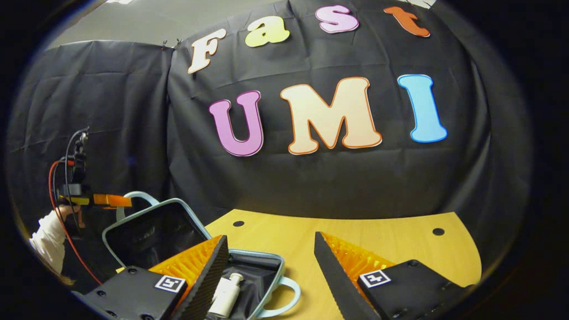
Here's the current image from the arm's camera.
Do you think the point at [371, 89] or the point at [198, 121] is closer to the camera? point at [371, 89]
What is the true 3D distance from the point at [139, 125] to the point at [189, 186] (cm)? Leave out the unit. 55
What is the depth value of the point at [275, 28] (cm)? Leave out the unit. 75
How much is the distance from the point at [275, 28] to the point at [211, 127] (cm)? Leave out the unit. 76
How much distance separates the camera from the point at [189, 186] (cm)? Leave out the unit. 100
Tell me how far it is between the point at [198, 121] and the point at [371, 89]. Answer in cm. Leave out the unit. 92
How far from the camera would you say the point at [139, 125] is (cm)? Leave out the unit. 79
please estimate depth for the point at [211, 127]
Answer in cm. Leave out the unit. 90
